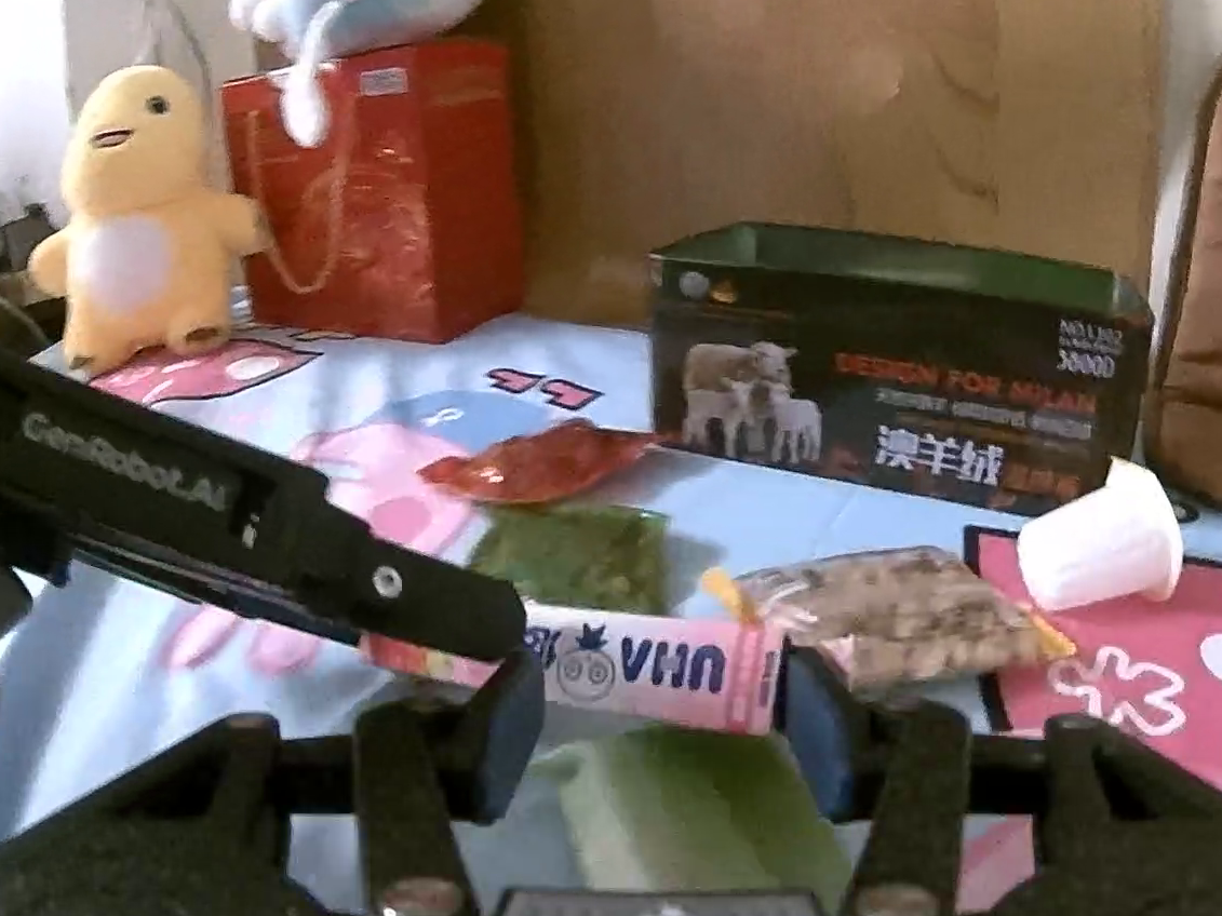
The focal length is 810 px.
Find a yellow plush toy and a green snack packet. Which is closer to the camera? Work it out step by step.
Yellow plush toy: pixel (141, 265), depth ~ 46.3 cm
Green snack packet: pixel (573, 552), depth ~ 25.7 cm
Compare the depths: 25.7 < 46.3
Answer: green snack packet
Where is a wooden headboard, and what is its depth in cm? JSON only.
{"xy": [849, 7], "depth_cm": 38.8}
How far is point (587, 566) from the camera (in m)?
0.252
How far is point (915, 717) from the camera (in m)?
0.090
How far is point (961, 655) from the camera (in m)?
0.199
